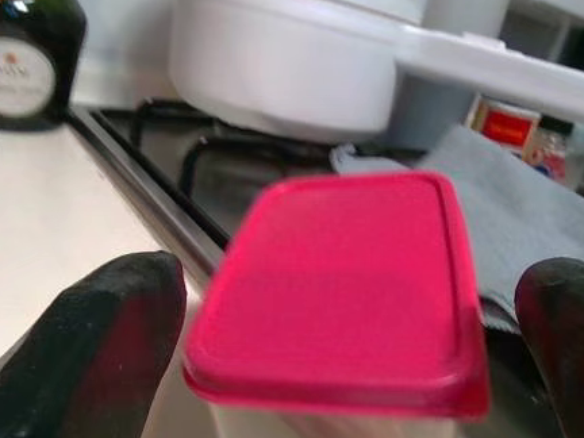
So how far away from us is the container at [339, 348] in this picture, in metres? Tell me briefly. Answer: From where the picture was taken, the container at [339, 348] is about 0.111 m away.
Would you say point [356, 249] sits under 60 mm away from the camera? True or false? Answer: false
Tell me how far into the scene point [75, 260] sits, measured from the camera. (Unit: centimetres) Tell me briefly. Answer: The range from the camera to point [75, 260] is 25.8 cm.
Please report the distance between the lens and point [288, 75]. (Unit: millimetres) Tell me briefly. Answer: The camera sees point [288, 75] at a depth of 367 mm.
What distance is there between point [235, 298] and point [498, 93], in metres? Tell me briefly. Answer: The direct distance between point [235, 298] and point [498, 93] works out to 0.313 m.
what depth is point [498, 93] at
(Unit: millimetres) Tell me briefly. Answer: In this image, the depth of point [498, 93] is roughly 379 mm.
